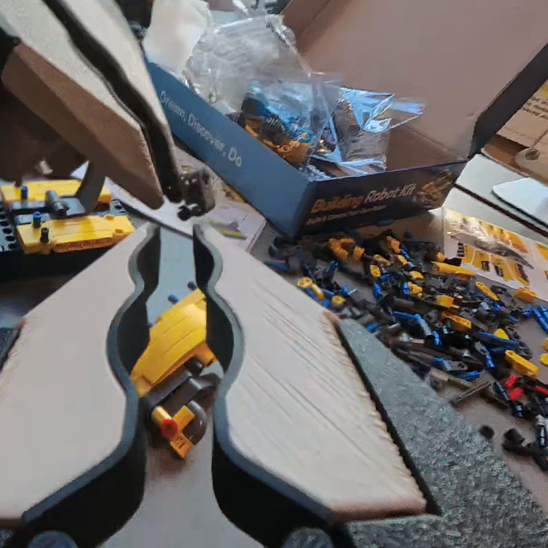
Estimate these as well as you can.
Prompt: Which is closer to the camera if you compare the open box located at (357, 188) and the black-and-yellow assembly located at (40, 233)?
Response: black-and-yellow assembly

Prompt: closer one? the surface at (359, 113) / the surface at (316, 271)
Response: surface at (316, 271)

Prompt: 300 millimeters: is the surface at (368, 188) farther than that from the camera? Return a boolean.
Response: true

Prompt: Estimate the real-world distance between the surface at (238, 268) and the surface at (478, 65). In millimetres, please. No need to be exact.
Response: 559

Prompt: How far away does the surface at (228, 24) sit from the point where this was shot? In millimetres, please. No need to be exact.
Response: 452

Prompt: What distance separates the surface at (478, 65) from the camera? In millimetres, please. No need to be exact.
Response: 580

